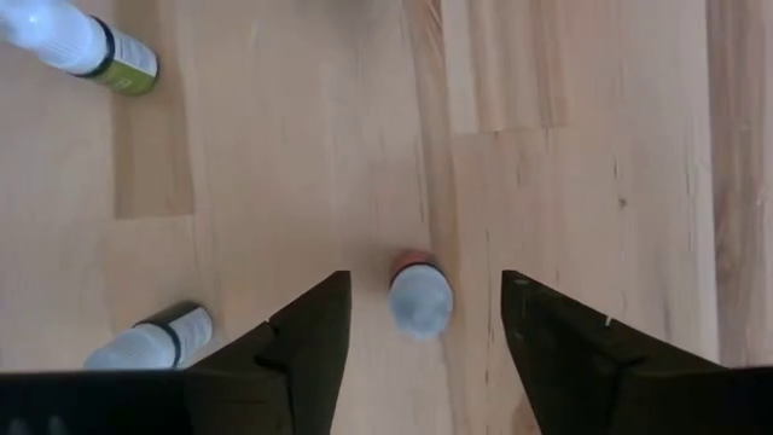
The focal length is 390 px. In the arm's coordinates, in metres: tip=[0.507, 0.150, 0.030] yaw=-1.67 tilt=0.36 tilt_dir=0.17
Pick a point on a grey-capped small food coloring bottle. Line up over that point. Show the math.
Grey-capped small food coloring bottle: pixel (164, 338)
Spot straight below the gripper: (431, 285)
Gap right in the picture ~ -0.081 m
Gap up in the picture ~ -0.018 m
Picture right, in the arm's axes = (cos(yaw), sin(yaw)) = (cos(-1.67), sin(-1.67)) = (-0.099, -0.995)
Picture up, in the arm's axes = (-sin(yaw), cos(yaw)) = (0.995, -0.099)
Move = gap right * picture right + gap up * picture up = -0.081 * (-0.099, -0.995) + (-0.018) * (0.995, -0.099) = (-0.010, 0.082) m
Target = tip + move = (0.507, 0.150) + (-0.010, 0.082) = (0.497, 0.232) m
Distance to move = sqrt((-0.010)**2 + 0.082**2) = 0.083 m
Lined up before moving (within 0.02 m)? 0.083 >= 0.02, so no
